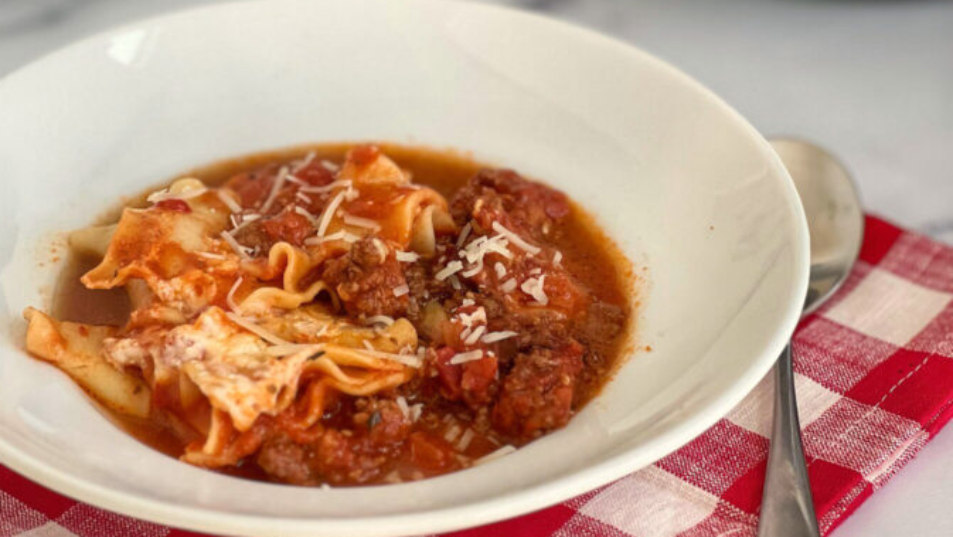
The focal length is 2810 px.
The longest visible dimension of the lasagna soup is 6 in.
The depth at the lasagna soup is 27 in.
